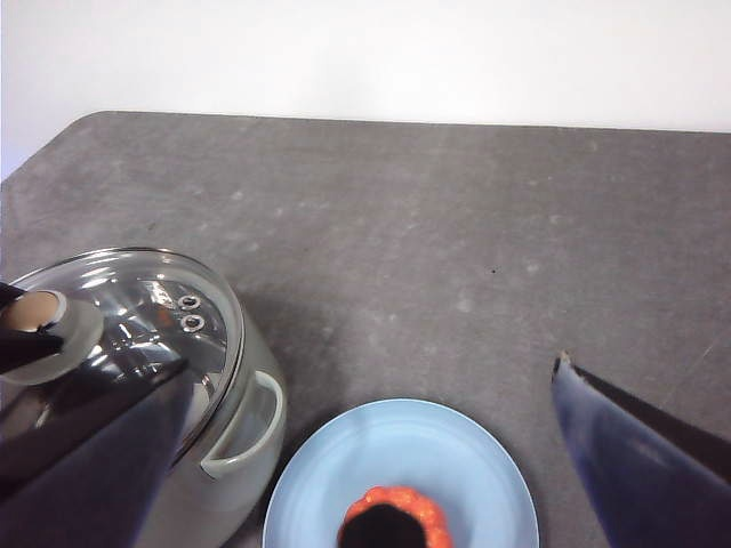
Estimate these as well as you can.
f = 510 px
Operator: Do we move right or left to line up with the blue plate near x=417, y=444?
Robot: Right.
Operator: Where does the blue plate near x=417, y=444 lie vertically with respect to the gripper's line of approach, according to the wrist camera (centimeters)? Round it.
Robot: 22 centimeters down.
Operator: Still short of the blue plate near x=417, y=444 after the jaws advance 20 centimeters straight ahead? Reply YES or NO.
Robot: YES.
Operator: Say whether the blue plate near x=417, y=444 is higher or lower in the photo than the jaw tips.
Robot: Lower.
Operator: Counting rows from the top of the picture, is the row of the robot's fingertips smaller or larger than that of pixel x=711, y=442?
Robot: Smaller.
